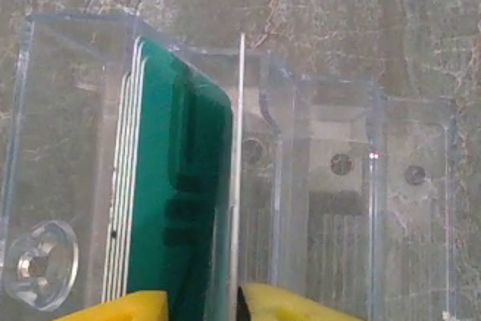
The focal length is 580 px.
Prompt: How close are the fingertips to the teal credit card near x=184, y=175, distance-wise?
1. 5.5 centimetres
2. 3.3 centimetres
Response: 2.

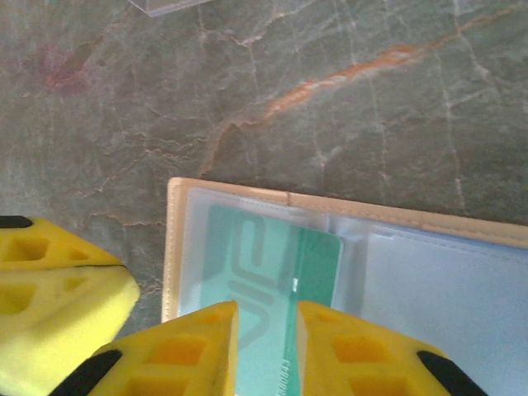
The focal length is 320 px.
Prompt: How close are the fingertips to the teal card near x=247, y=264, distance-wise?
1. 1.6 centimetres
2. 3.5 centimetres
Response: 2.

